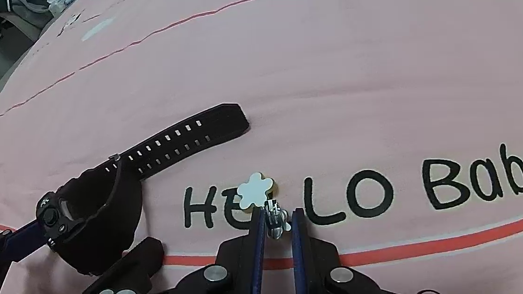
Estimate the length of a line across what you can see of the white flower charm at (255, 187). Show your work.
Actual size ≈ 1.8 cm
Edges: (244, 209), (262, 175)
Size in pixels = √((262 - 244)² + (209 - 175)²) = 38 px
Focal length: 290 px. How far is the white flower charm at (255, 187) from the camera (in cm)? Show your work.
Distance = focal length × actual size / size in pixels = 290 × 1.8 / 38 = 13.7 cm
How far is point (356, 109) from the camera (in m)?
0.149
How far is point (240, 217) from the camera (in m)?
0.131
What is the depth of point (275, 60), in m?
0.191
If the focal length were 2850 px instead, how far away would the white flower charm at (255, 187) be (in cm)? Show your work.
Distance = focal length × actual size / size in pixels = 2850 × 1.8 / 38 = 135.0 cm
